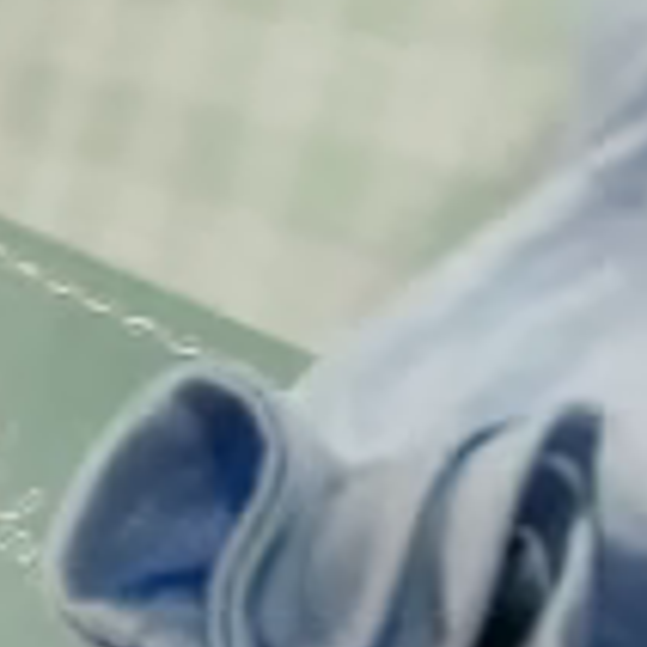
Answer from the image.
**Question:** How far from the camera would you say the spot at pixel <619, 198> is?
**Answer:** That's 0.404 m.

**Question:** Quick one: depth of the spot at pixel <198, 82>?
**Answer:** Around 0.580 m.

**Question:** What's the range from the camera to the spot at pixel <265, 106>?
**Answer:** That's 0.544 m.

